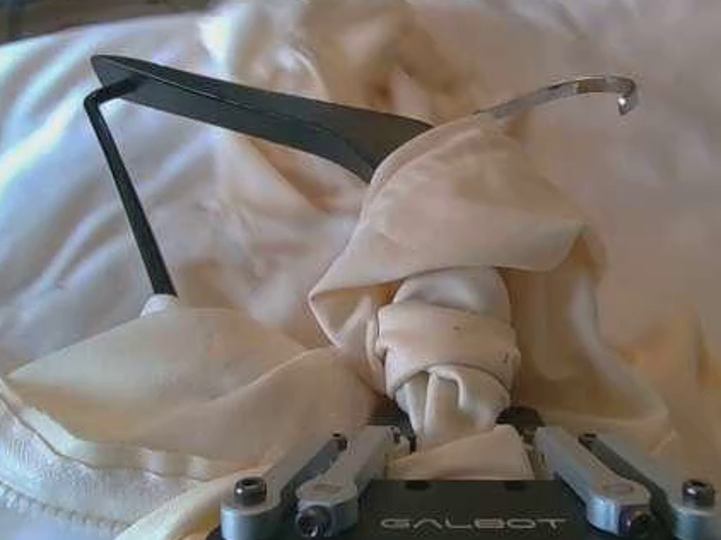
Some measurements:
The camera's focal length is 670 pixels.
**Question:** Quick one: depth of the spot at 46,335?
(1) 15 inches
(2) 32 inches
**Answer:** 1

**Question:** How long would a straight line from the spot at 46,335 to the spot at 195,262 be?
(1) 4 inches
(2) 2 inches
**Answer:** 1

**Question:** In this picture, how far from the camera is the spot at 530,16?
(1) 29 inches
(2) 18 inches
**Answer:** 1

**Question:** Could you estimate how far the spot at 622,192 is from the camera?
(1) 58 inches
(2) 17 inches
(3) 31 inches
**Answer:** 2

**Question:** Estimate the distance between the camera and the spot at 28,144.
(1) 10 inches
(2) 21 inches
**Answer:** 2

